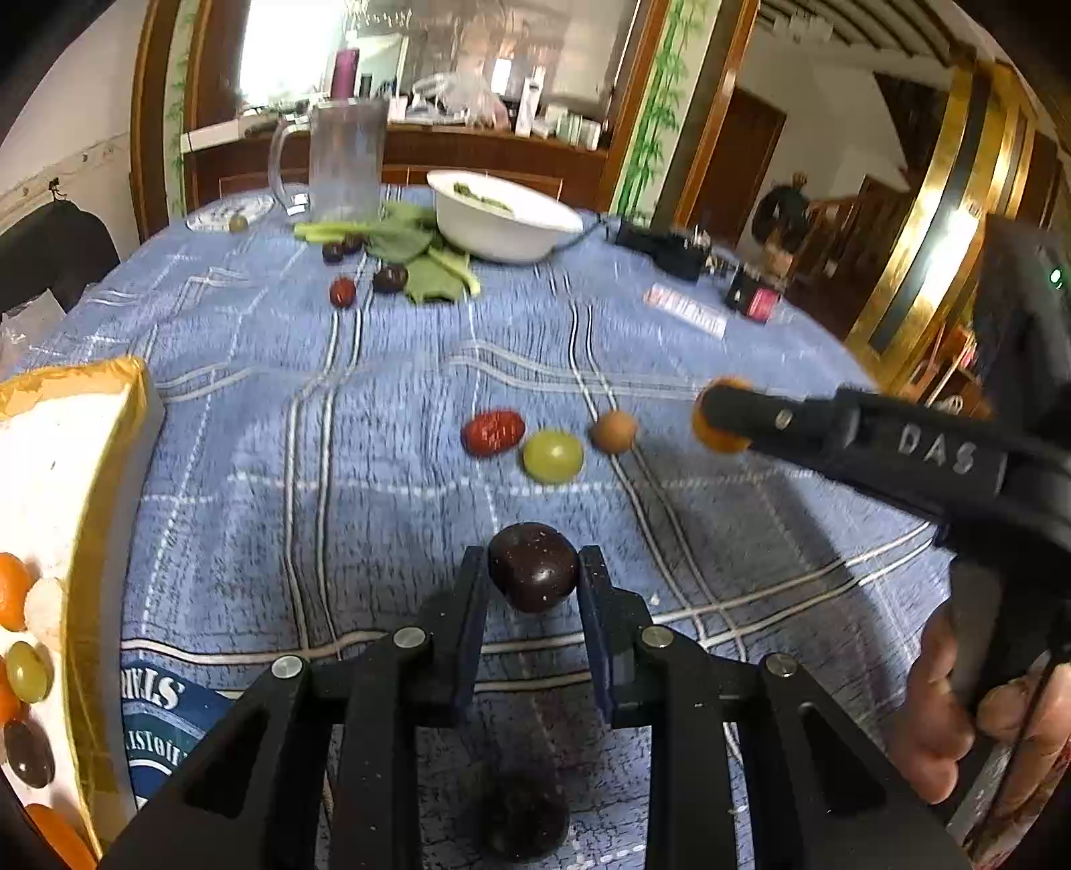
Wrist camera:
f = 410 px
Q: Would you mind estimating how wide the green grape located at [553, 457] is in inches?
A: 1.2
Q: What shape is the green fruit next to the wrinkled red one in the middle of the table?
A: It is round, like a small ball.
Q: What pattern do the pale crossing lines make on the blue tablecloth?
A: Plaid
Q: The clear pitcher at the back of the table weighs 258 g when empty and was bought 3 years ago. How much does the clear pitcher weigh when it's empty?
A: 258 g
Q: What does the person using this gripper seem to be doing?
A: Picking up and sorting small fruits
